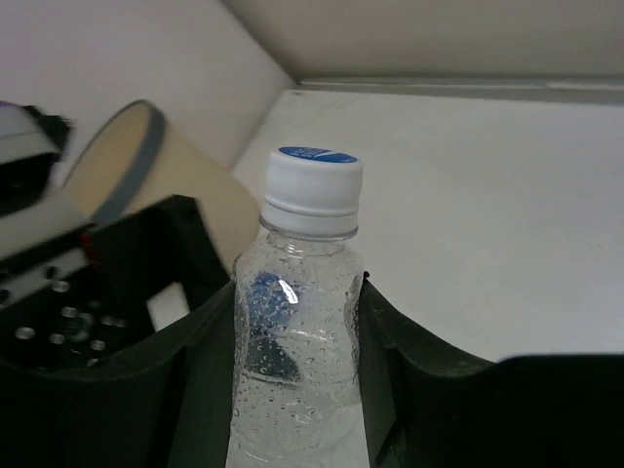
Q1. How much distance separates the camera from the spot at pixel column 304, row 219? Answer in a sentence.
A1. Along the camera's viewing axis, the spot at pixel column 304, row 219 is 12.1 centimeters out.

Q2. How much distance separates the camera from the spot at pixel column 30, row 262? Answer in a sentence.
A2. Along the camera's viewing axis, the spot at pixel column 30, row 262 is 16.4 centimeters out.

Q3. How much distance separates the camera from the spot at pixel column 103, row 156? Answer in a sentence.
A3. Along the camera's viewing axis, the spot at pixel column 103, row 156 is 65.6 centimeters out.

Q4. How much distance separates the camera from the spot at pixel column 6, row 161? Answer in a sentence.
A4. Along the camera's viewing axis, the spot at pixel column 6, row 161 is 13.6 centimeters out.

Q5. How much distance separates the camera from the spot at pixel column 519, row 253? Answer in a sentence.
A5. Along the camera's viewing axis, the spot at pixel column 519, row 253 is 40.2 centimeters out.

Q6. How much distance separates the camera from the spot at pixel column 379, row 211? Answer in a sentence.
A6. Along the camera's viewing axis, the spot at pixel column 379, row 211 is 53.6 centimeters out.

